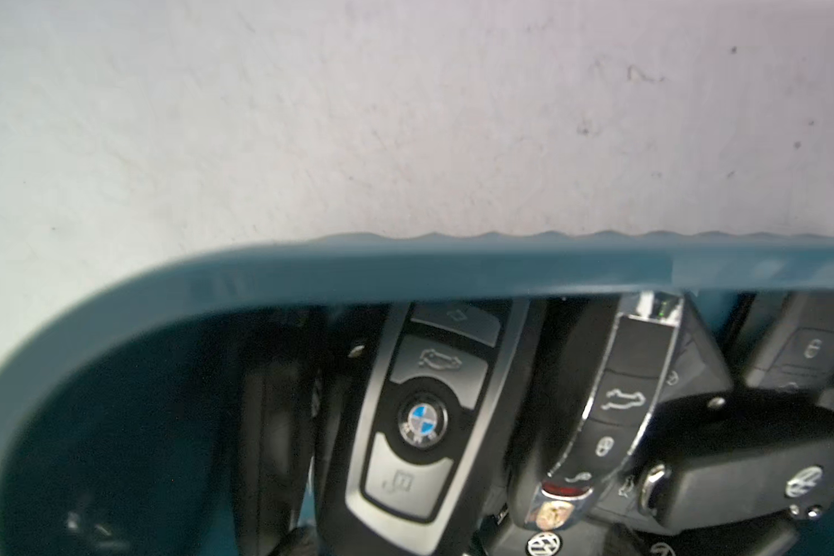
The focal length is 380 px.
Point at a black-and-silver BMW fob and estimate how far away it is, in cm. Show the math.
Location: (420, 433)
Endpoints: (349, 403), (503, 454)
Apparent size = √((503 − 349)² + (454 − 403)²) = 162 px
Real size ≈ 3.5 cm
Depth = focal length × real size ÷ apparent size = 380 × 3.5 ÷ 162 = 8.2 cm
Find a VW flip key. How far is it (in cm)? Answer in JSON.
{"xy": [750, 461], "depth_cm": 10.8}
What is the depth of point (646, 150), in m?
0.100
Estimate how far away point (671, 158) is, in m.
0.102
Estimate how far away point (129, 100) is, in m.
0.082
